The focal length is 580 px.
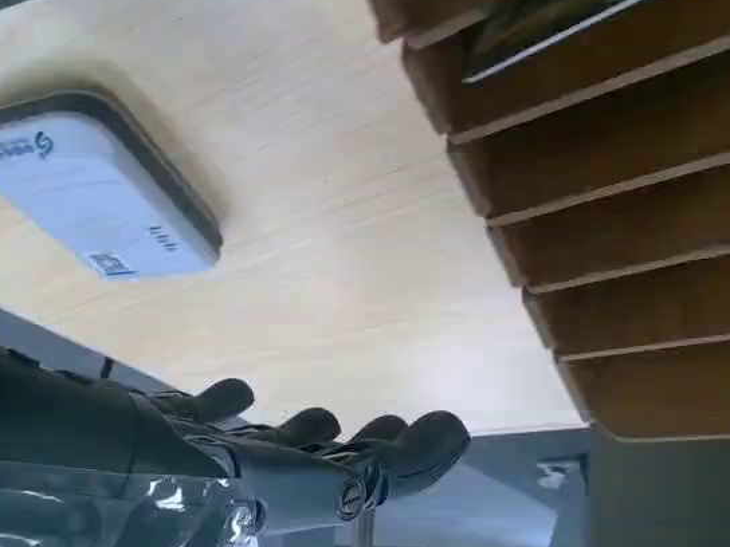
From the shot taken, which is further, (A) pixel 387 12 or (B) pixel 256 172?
(B) pixel 256 172

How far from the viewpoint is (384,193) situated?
0.330 m

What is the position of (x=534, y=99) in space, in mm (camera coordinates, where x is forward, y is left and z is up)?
(151, -42, 44)

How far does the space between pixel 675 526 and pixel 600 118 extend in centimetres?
18.6

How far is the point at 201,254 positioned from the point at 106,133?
0.322ft

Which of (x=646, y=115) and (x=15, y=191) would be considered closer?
(x=646, y=115)

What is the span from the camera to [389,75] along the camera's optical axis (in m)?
0.265

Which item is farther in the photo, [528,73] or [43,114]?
[43,114]

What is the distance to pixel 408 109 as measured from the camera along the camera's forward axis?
28.0 cm

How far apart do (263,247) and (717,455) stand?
0.269 meters

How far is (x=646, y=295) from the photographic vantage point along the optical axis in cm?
18.9

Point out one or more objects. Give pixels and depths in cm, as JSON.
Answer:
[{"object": "sensor", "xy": [89, 181], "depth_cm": 29.8}, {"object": "box", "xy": [719, 201], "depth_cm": 16.5}, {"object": "dark card", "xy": [573, 0], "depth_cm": 10.8}]

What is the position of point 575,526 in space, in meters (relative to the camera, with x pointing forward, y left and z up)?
(3.321, -1.180, -1.431)

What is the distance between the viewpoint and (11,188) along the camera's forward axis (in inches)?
12.06

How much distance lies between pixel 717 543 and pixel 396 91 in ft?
0.771

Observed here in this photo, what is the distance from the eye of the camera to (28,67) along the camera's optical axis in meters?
0.273

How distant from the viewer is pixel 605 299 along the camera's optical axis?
0.195 m

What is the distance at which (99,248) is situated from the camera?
35.2 centimetres
